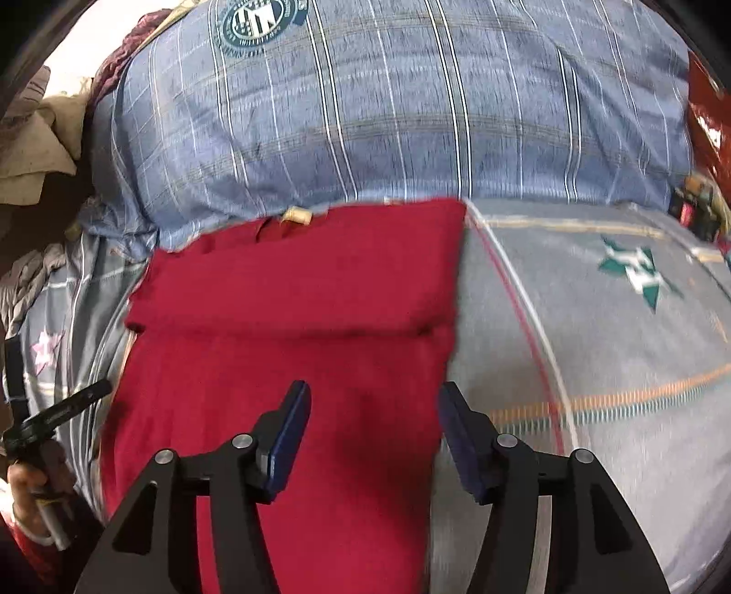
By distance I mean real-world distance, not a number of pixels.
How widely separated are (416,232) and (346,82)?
234 millimetres

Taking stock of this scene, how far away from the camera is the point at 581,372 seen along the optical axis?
0.144 metres

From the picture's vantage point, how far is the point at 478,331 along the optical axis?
18.3cm

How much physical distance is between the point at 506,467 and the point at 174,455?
3.81 inches

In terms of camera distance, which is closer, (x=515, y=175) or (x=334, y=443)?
(x=334, y=443)

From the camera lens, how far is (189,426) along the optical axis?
0.179 meters

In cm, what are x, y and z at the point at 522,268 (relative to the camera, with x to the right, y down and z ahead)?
(12.8, -3.6, 21.1)

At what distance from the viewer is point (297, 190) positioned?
0.360 m

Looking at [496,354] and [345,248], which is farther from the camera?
[345,248]

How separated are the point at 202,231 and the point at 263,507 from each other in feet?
1.400

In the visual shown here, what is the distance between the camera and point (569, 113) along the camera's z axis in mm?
213

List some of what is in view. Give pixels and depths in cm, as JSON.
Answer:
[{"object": "blue plaid pillow", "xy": [389, 114], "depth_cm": 27.7}]

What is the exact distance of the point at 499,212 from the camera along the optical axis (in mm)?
278

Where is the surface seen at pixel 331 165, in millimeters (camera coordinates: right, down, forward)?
(-50, -188, 328)

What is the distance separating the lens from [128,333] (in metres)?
0.281

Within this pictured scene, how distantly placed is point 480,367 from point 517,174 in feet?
0.866

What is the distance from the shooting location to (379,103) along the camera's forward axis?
0.271 m

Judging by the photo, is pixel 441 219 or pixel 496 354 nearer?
pixel 496 354
